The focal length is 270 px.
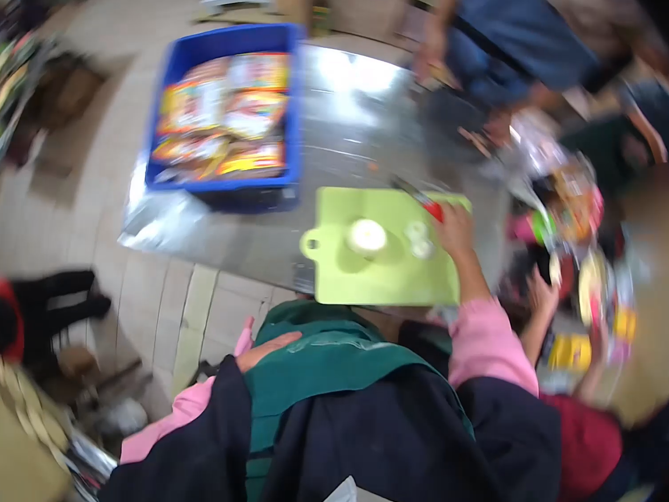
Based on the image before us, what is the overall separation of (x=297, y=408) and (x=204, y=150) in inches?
18.17

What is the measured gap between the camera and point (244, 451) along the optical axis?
6.29 inches

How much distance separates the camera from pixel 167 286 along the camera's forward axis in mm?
1213

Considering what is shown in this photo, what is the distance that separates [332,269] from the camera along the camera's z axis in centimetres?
54.8

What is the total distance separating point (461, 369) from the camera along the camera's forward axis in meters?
0.336

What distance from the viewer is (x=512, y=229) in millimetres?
653

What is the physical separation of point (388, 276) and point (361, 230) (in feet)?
0.352

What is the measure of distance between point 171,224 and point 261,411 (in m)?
0.491

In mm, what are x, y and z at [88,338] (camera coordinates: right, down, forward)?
(-1532, 559, 1132)

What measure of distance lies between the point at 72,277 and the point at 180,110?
160.9 cm

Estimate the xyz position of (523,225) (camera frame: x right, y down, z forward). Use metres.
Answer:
(0.553, -0.075, 0.656)

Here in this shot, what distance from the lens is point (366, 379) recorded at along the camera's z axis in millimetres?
215

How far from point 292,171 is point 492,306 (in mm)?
401

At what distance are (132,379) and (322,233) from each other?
63.10 inches

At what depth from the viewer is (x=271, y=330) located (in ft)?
2.088

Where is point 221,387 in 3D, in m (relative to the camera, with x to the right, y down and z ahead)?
(-0.114, 0.143, 0.241)

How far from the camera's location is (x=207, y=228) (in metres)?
0.546

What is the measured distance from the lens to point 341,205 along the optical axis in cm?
54.8
